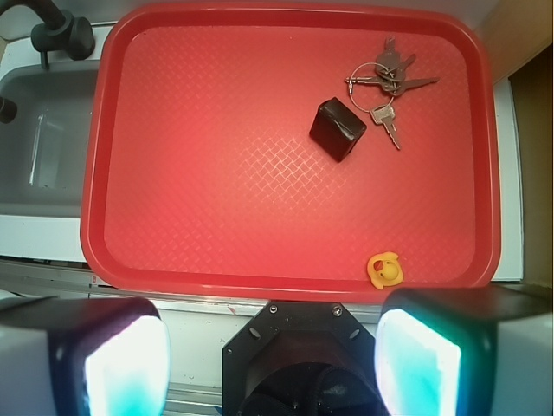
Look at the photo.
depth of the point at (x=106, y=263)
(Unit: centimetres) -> 29.8
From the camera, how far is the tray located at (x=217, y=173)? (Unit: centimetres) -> 30.8
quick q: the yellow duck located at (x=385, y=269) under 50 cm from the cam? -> yes
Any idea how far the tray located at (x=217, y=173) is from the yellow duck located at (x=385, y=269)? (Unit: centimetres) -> 20.1
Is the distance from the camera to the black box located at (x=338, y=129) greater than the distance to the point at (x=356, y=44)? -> no
